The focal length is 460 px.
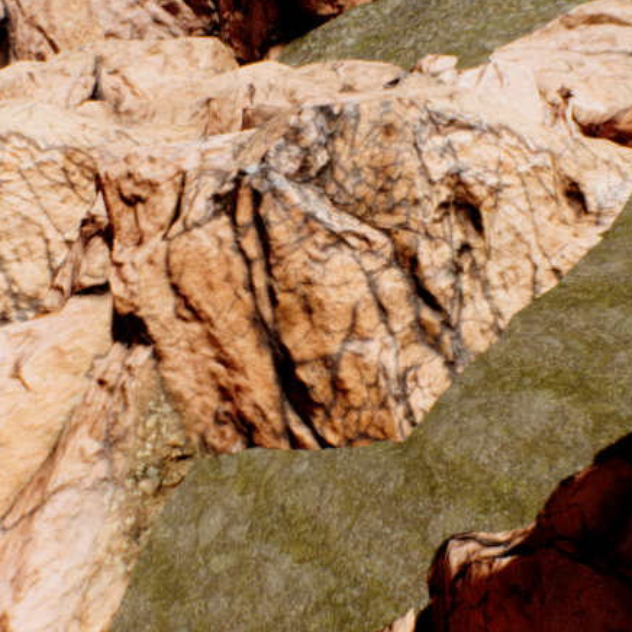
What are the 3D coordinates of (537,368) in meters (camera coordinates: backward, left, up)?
(-11.36, -5.44, -1.25)

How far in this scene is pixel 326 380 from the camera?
501 inches

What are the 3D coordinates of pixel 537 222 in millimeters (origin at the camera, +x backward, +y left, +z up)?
(-12888, -6400, 2725)

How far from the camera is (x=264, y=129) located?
48.8ft

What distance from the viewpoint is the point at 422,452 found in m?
11.4

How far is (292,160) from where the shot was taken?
1319 cm

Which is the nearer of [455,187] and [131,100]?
[455,187]

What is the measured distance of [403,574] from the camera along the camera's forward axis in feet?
31.6

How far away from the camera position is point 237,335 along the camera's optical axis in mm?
13767

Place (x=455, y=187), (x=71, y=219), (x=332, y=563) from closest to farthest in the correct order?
(x=332, y=563) → (x=455, y=187) → (x=71, y=219)

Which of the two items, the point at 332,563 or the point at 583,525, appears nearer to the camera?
the point at 583,525

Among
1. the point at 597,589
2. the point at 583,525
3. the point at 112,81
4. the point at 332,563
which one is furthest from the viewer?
the point at 112,81

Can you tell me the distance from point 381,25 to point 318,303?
124 feet

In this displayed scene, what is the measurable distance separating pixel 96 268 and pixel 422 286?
12909 millimetres

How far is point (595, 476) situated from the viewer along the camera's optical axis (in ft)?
28.8

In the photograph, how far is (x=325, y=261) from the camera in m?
12.3

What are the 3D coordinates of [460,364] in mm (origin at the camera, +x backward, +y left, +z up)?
(-12574, -3913, -1252)

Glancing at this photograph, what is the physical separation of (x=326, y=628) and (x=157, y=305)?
951 cm

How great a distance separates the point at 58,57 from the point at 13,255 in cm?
2927

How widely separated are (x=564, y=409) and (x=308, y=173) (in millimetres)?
8878

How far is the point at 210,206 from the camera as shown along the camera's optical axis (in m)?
13.7

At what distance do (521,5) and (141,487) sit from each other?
3355 centimetres

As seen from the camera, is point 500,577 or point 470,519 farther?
point 470,519
